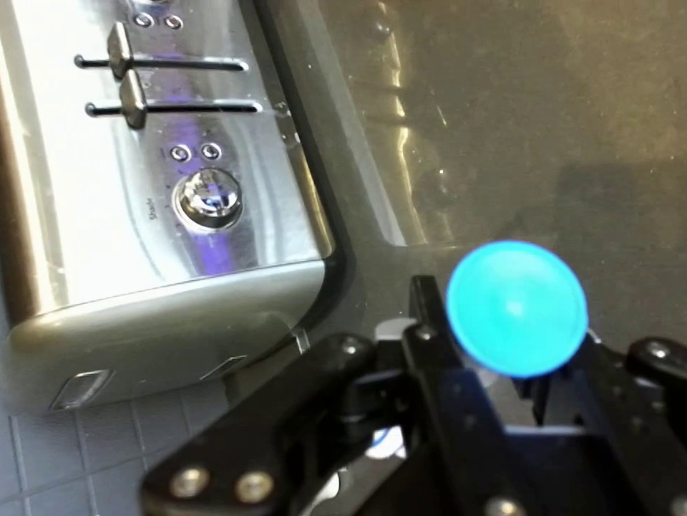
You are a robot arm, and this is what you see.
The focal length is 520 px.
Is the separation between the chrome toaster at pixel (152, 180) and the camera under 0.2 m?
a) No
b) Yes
a
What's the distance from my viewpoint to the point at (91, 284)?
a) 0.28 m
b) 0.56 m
a
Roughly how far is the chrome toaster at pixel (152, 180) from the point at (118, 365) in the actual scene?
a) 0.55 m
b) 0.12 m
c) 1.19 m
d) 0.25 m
b
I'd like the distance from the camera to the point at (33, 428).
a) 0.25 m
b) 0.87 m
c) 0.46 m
c
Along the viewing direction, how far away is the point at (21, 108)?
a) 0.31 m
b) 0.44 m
a
